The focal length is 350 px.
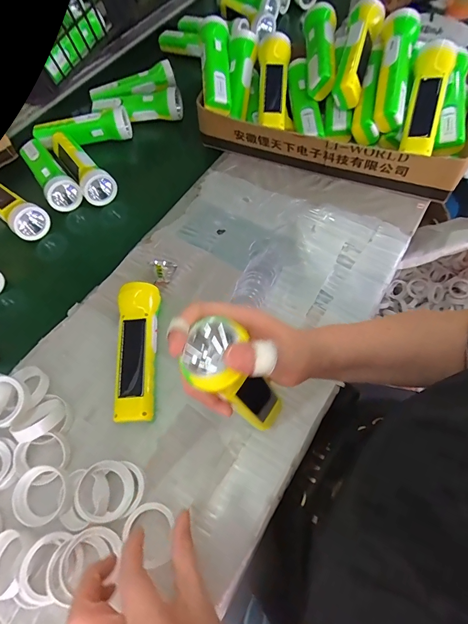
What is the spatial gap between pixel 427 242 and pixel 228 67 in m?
0.475

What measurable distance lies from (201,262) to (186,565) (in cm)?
33.7

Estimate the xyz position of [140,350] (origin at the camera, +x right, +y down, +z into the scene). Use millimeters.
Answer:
(-107, 44, 393)

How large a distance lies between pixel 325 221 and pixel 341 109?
0.144m

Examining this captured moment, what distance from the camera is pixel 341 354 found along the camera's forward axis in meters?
0.304

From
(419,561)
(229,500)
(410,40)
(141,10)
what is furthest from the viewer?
(141,10)

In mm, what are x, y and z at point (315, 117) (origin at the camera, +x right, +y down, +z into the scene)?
(114, -270, 481)

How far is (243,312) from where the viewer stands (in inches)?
10.55

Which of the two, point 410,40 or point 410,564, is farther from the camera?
point 410,40

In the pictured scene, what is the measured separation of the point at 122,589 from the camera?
0.833 ft

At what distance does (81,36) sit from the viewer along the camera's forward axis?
570 mm

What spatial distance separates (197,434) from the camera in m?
0.381

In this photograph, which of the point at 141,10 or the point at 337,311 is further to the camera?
the point at 141,10

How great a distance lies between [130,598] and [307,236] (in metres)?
0.432

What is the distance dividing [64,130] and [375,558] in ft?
2.111

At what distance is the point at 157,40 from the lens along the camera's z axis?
61.3 centimetres

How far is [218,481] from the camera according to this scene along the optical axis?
354 millimetres

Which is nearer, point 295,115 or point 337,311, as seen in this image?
point 337,311

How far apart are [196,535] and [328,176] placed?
0.494 m

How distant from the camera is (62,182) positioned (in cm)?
49.7

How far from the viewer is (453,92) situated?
0.414 meters

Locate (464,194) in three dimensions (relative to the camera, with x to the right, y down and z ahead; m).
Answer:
(0.688, -0.352, 1.034)

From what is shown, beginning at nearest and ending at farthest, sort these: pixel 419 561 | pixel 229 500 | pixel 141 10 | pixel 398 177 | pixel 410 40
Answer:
pixel 419 561 → pixel 229 500 → pixel 410 40 → pixel 398 177 → pixel 141 10
